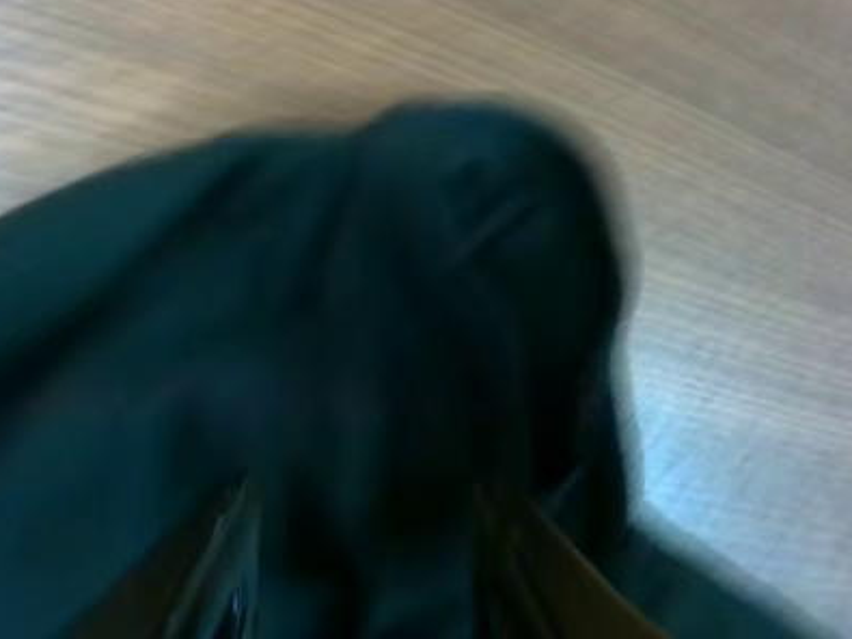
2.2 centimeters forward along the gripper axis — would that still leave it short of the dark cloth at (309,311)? Yes
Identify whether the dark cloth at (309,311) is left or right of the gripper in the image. Left
